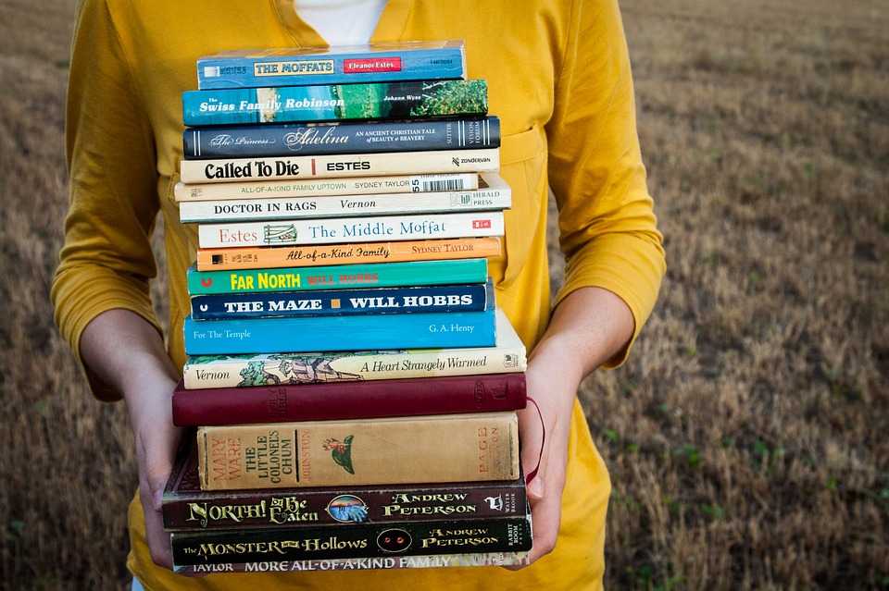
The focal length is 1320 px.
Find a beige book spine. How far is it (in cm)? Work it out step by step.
Position in the image: (361, 450)
Edge pixels: (200, 459), (517, 445)
Span in pixels = sqrt((517 - 200)^2 + (459 - 445)^2) = 317 px
Actual span: about 18.7 cm
Distance from the camera = focal length * actual span / span in pixels = 1320 * 18.7 / 317 = 77.9 cm
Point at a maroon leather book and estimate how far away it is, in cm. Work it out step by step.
Position in the image: (350, 400)
Edge pixels: (175, 408), (525, 391)
Span in pixels = sqrt((525 - 175)^2 + (408 - 391)^2) = 350 px
Actual span: about 20.5 cm
Distance from the camera = focal length * actual span / span in pixels = 1320 * 20.5 / 350 = 77.3 cm
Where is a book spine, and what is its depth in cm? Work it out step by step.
Position in the image: (352, 541)
Edge pixels: (174, 549), (530, 533)
Span in pixels = sqrt((530 - 174)^2 + (549 - 533)^2) = 356 px
Actual span: about 21.2 cm
Distance from the camera = focal length * actual span / span in pixels = 1320 * 21.2 / 356 = 78.6 cm
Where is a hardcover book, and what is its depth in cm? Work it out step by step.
Position in the image: (328, 502)
Edge pixels: (161, 505), (525, 502)
Span in pixels = sqrt((525 - 161)^2 + (505 - 502)^2) = 364 px
Actual span: about 21.5 cm
Distance from the camera = focal length * actual span / span in pixels = 1320 * 21.5 / 364 = 78.0 cm
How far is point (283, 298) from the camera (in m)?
0.770
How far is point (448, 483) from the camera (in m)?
0.788
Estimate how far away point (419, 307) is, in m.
0.775
